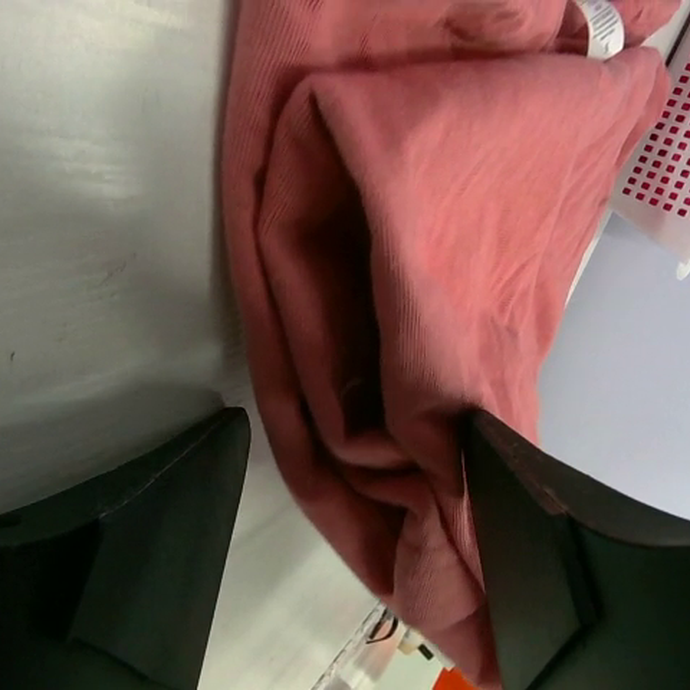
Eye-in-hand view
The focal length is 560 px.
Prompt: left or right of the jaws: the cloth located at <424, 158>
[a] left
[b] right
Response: b

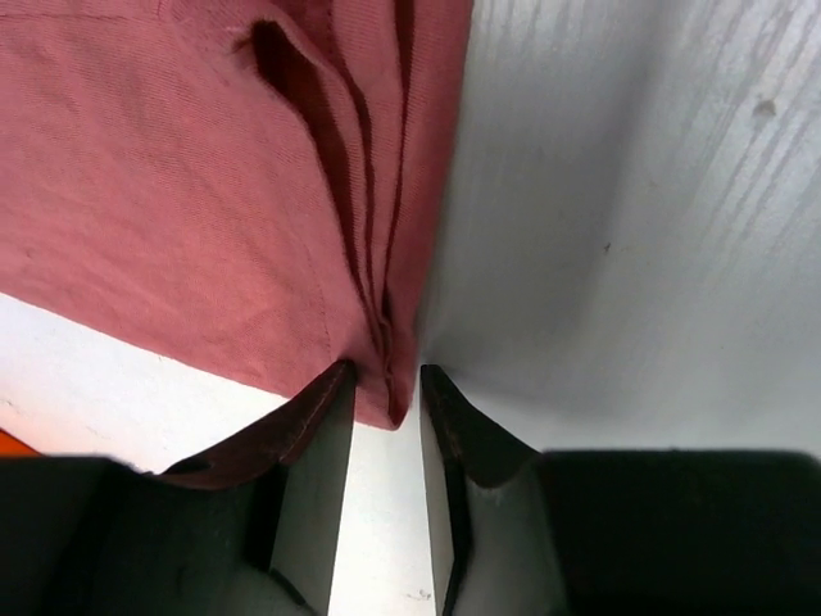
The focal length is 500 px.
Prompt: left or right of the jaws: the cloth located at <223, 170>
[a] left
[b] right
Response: a

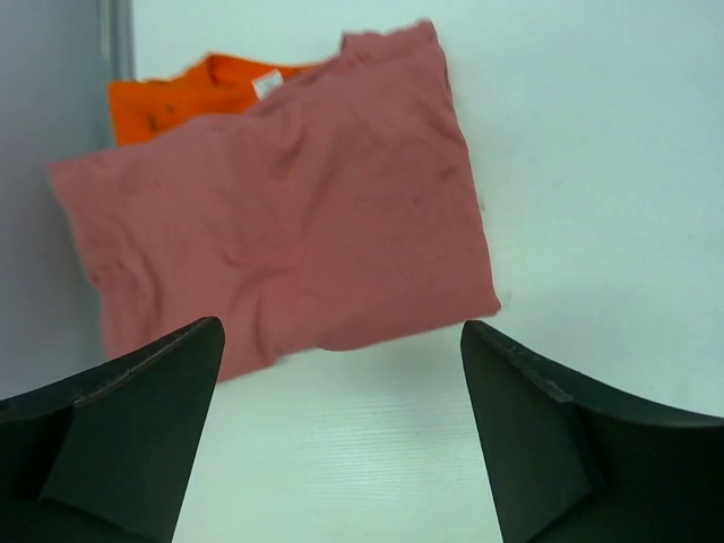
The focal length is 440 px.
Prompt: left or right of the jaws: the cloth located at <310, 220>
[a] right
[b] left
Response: b

